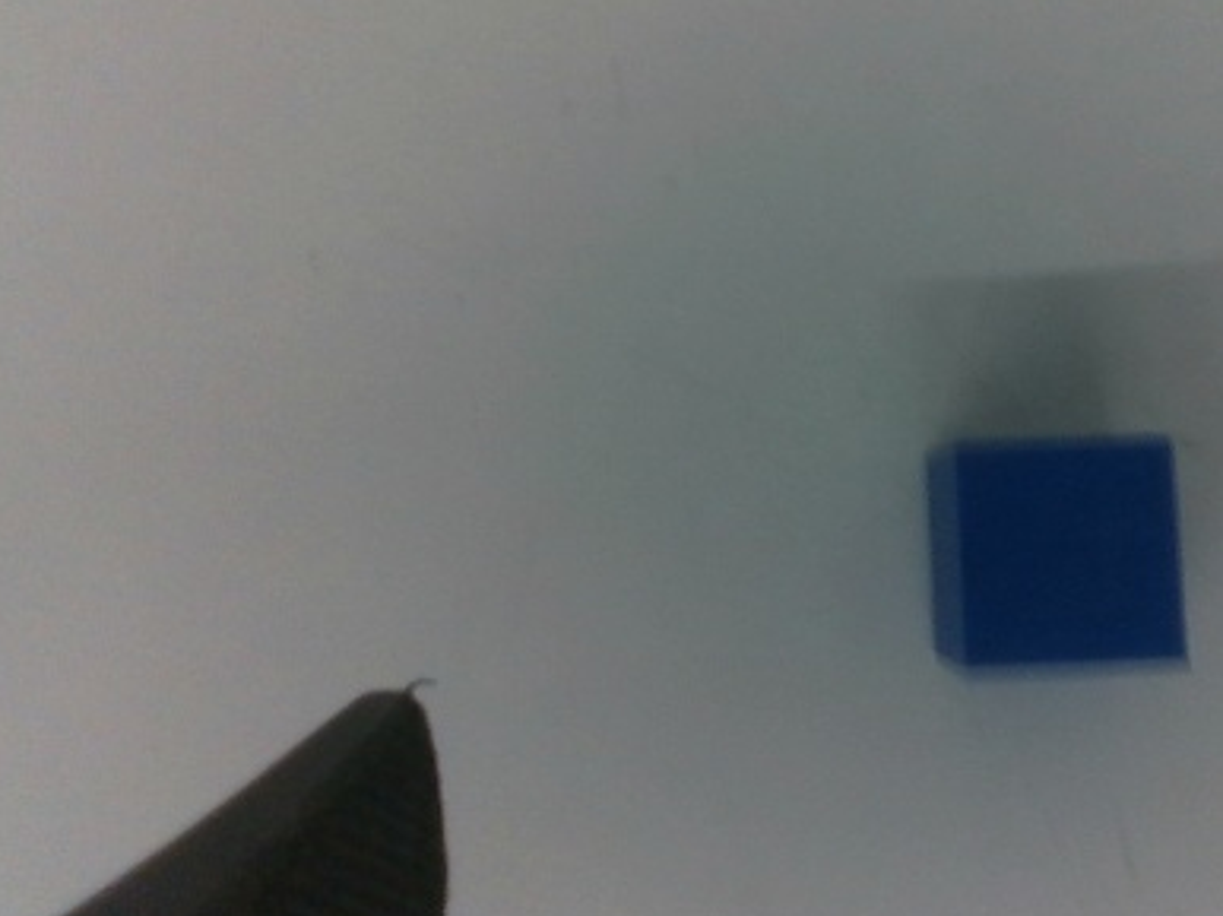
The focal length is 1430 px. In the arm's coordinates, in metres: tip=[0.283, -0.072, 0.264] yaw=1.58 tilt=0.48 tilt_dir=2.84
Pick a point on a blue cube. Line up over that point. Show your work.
Blue cube: at (1059, 553)
Where the gripper would land: (705, 628)
Offset right in the picture ≈ 0.078 m
Offset up in the picture ≈ 0.017 m
Picture right, in the arm's axes = (cos(yaw), sin(yaw)) = (cos(1.58), sin(1.58)) = (-0.009, 1.000)
Picture up, in the arm's axes = (-sin(yaw), cos(yaw)) = (-1.000, -0.009)
Move = offset right · picture right + offset up · picture up = 0.078 · (-0.009, 1.000) + 0.017 · (-1.000, -0.009) = (-0.018, 0.078) m
New position = tip + move = (0.283, -0.072) + (-0.018, 0.078) = (0.265, 0.006) m
Distance to move = √((-0.018)² + 0.078²) = 0.080 m
Lined up before the move (within 0.02 m)? 0.080 ≥ 0.02, so no
